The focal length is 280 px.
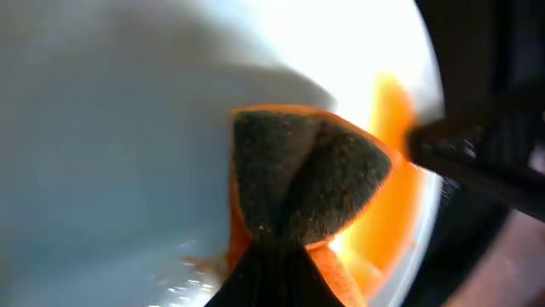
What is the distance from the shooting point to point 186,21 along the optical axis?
0.112 meters

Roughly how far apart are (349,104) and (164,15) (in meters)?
0.091

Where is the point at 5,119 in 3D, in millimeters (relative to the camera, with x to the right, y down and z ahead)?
(-95, -12, 97)

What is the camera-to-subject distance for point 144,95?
0.364 feet

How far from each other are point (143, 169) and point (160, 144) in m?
0.012

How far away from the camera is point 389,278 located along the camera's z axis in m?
0.158

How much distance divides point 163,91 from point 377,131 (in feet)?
0.342

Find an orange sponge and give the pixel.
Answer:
(307,178)

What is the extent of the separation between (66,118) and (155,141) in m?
0.032

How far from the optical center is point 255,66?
4.78 inches

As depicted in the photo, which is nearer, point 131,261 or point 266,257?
point 266,257

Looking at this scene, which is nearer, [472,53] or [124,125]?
[124,125]

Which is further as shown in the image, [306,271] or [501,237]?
[501,237]

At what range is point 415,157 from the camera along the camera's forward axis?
144 millimetres

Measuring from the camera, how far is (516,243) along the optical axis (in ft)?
0.700

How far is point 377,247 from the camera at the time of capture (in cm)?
15.6

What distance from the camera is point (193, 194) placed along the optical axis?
118 mm

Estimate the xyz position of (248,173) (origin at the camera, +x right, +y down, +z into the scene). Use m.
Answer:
(-0.009, 0.006, 0.091)
